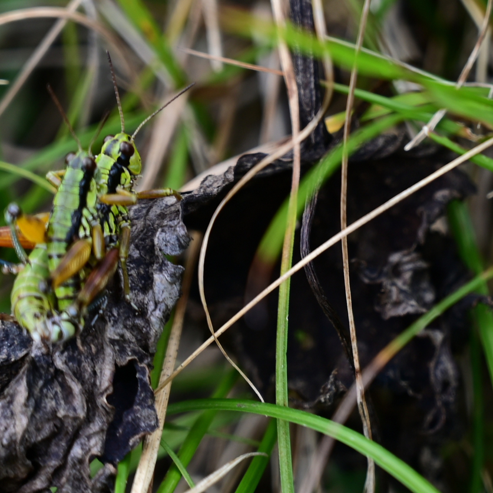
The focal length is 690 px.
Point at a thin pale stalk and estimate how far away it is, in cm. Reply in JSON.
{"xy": [231, 61], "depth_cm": 10.6}
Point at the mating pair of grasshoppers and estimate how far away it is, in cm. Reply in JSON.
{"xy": [69, 236], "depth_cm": 10.0}
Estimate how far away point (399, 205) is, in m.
0.104
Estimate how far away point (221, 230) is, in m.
0.104
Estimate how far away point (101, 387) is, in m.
0.086
